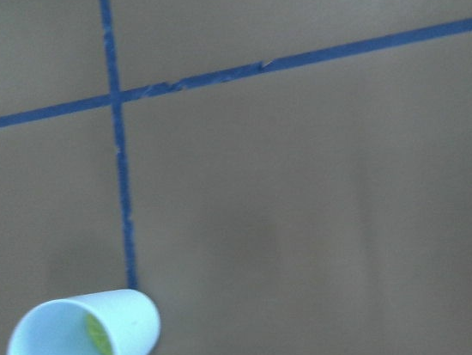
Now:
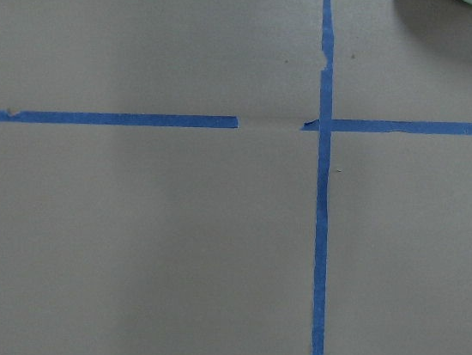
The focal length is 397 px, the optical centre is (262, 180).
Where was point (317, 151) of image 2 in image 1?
out of view
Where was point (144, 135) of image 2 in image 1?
[410, 54]
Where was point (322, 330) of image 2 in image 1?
out of view
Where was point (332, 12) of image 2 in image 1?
out of view
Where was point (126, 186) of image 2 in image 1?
[402, 113]
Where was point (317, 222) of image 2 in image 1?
out of view
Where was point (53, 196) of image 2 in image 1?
[324, 139]
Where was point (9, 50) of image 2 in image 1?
[243, 3]
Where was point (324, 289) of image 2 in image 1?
out of view
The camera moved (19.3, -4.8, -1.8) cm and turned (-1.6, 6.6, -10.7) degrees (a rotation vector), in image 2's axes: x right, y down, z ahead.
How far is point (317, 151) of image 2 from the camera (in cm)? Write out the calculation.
Same point in image 1: out of view, so can't triangulate
Depth ~ 32.5 cm
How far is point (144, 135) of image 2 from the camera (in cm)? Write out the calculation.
Same point in image 1: (410, 54)
Lens distortion: small
Corrected for the turn = (410, 54) rotated by (1.6, -6.6, 10.7) degrees = (382, 72)
Disparity in x = 382 - 144 = 238 px
Pixels from centre = 382 - 262 = 120 px
Depth = (focal length * move right - pixels from centre * move ahead) / disparity = (397 * 19.3 - 120 * (-1.8)) / 238 = (7662.1 - (-216)) / 238 = 7878.1 / 238 = 33.1 cm
